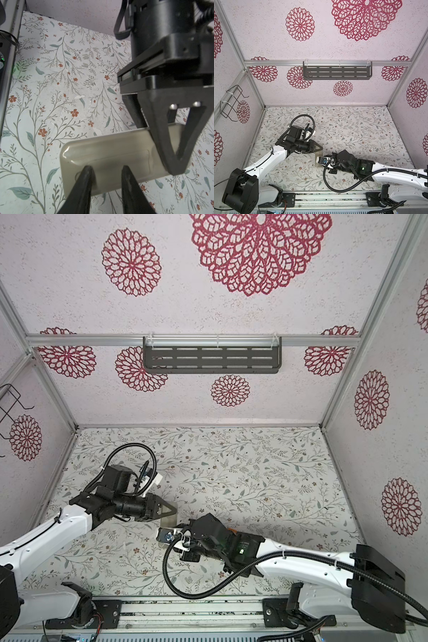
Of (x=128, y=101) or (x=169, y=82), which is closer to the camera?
(x=169, y=82)

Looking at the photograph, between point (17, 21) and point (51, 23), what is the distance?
100 millimetres

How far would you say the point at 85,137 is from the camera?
0.889 ft

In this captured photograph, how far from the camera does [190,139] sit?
10.8cm

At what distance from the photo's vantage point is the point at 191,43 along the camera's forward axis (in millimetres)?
67

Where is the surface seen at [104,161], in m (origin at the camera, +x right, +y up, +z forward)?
(-0.002, -0.043, 0.102)

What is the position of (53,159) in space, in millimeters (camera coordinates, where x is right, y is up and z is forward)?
(-101, -93, 228)

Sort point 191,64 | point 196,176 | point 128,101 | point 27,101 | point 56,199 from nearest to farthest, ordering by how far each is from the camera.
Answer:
point 191,64
point 128,101
point 56,199
point 27,101
point 196,176

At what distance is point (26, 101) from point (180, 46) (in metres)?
0.288

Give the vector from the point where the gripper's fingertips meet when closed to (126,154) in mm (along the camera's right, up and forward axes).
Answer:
(19, 9, 10)

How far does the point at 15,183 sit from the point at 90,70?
0.991ft

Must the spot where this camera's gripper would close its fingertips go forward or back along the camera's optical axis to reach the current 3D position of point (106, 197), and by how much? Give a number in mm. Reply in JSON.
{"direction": "forward", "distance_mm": 139}

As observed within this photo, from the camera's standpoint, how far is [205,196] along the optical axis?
0.327 metres

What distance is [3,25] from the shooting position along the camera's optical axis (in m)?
0.322

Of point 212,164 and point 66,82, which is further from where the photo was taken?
point 212,164

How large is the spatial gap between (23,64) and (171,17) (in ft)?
1.083

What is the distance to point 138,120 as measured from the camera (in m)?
0.135

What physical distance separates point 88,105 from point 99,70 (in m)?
0.133

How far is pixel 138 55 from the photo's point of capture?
10.9 centimetres

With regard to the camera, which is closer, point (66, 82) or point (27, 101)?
point (27, 101)

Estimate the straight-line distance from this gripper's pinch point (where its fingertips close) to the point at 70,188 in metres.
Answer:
0.034

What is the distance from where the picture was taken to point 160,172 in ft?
0.379

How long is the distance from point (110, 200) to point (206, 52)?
264 mm

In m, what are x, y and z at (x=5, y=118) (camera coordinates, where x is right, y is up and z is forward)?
(-0.193, -0.021, 0.228)

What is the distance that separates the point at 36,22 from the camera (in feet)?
1.245

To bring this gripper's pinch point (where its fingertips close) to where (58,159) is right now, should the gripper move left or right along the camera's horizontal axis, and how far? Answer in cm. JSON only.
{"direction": "left", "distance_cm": 9.2}

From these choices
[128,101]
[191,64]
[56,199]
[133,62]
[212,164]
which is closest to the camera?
[191,64]
